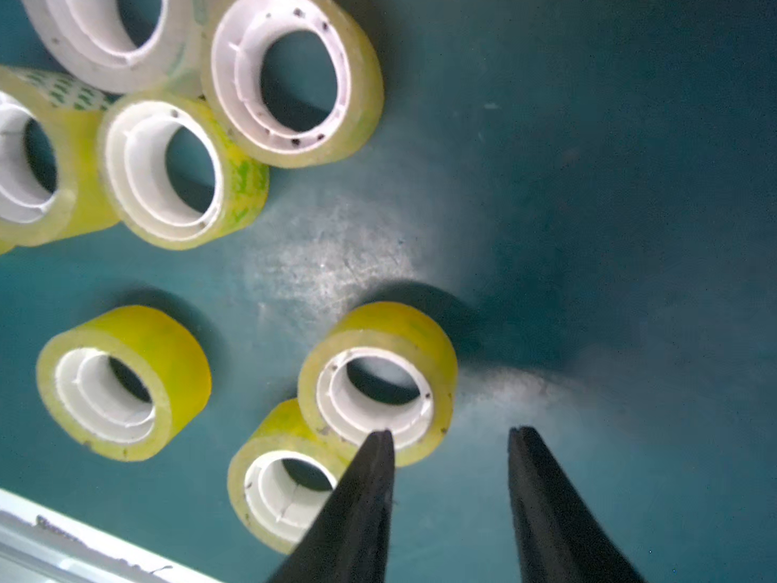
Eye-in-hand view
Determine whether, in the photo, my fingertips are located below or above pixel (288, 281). below
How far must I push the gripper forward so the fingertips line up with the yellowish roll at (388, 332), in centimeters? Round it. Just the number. 2
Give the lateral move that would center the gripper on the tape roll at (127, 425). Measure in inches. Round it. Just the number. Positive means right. -4
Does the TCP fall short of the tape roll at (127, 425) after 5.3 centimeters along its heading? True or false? false
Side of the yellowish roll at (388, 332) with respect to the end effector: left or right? left
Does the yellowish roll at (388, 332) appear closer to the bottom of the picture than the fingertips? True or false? false
